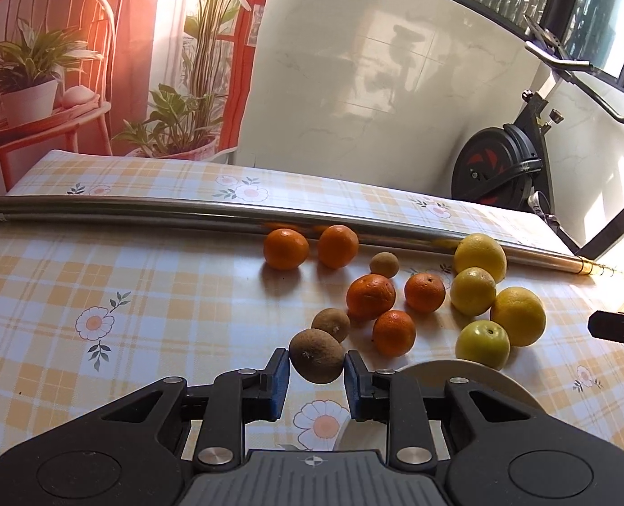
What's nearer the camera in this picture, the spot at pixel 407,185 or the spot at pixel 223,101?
The spot at pixel 223,101
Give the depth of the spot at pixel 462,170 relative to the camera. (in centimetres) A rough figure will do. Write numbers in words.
One hundred thirty-seven centimetres
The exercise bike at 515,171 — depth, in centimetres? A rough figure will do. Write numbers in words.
One hundred five centimetres
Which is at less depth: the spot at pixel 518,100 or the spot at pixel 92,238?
The spot at pixel 92,238
